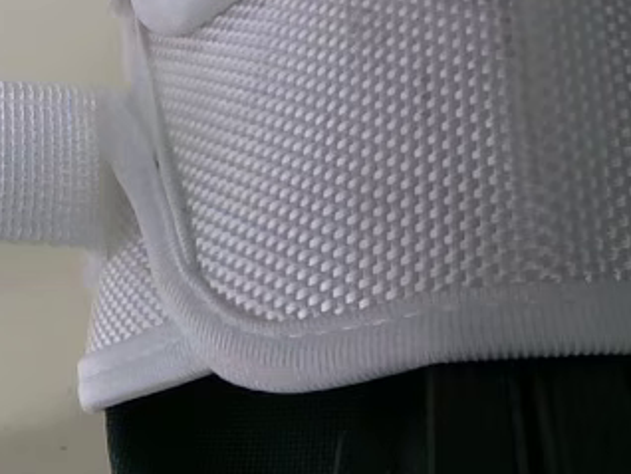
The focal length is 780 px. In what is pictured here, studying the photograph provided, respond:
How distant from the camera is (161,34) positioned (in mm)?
105

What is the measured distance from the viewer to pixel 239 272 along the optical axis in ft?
0.27

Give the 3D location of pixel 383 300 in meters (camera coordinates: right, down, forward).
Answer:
(0.006, 0.006, 0.071)

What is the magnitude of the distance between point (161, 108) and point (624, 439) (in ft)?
0.23

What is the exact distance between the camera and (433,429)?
2.46 inches

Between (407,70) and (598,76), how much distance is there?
0.02 m

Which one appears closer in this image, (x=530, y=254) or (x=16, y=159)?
(x=530, y=254)

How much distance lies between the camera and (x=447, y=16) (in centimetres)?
7.8

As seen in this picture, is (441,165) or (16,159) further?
(16,159)

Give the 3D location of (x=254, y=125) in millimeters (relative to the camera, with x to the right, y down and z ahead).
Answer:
(-7, -12, 88)

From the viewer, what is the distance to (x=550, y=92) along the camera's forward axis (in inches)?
2.89

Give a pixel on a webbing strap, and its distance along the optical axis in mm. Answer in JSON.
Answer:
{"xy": [0, 157], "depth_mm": 104}

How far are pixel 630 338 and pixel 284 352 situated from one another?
0.03 metres

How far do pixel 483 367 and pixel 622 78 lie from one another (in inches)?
1.29

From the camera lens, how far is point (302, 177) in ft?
0.27

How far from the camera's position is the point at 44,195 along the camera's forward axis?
0.345 ft

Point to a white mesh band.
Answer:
[459, 90]

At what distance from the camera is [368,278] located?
0.238 feet
